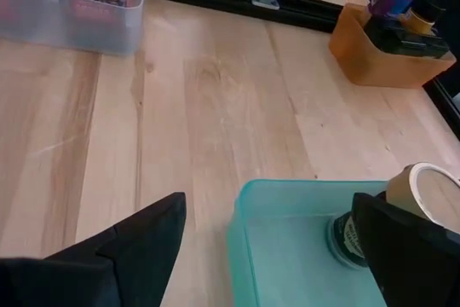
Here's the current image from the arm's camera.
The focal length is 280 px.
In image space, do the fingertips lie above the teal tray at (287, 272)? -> Yes.
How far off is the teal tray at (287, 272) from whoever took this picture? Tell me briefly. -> Depth: 24.8 cm.
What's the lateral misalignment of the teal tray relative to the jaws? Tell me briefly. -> 2.9 cm to the right, roughly.
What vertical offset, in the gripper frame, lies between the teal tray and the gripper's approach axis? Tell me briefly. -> Approximately 13.0 cm down.
